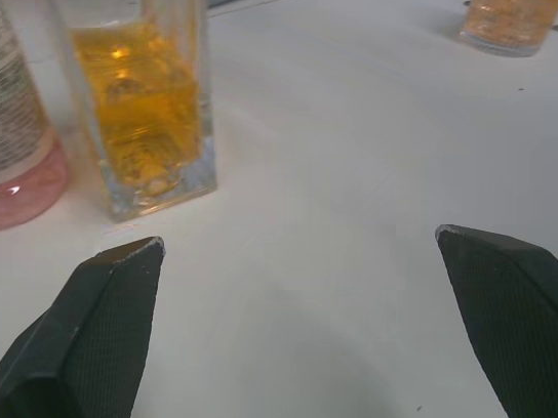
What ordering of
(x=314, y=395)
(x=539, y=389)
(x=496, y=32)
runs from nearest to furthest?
1. (x=539, y=389)
2. (x=314, y=395)
3. (x=496, y=32)

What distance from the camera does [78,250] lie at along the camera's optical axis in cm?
16.5

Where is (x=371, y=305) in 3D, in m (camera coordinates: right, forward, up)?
(0.035, 0.153, -0.036)

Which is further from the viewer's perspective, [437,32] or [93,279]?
[437,32]

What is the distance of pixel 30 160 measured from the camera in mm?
165

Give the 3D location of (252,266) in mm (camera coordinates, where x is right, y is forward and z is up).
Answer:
(-11, 164, -23)

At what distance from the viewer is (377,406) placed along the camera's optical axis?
0.12m

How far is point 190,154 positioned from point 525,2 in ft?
0.99

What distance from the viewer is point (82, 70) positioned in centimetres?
15.6

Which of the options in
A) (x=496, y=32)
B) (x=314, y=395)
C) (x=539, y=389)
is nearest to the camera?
(x=539, y=389)

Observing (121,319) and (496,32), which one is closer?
(121,319)

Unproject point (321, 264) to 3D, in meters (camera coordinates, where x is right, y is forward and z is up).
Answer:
(0.017, 0.167, -0.023)

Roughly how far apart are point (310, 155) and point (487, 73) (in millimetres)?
185

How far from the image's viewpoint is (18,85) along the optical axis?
0.15m

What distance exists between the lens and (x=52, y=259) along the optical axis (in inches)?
6.33

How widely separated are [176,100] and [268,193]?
0.202ft

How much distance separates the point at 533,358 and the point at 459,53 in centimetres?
32.8

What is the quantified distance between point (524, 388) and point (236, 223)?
128 millimetres

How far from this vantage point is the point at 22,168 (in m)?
0.17

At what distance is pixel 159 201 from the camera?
185mm

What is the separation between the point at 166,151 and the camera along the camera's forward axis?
0.573 feet

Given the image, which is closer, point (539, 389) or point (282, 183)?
point (539, 389)

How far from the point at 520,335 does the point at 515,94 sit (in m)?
0.27
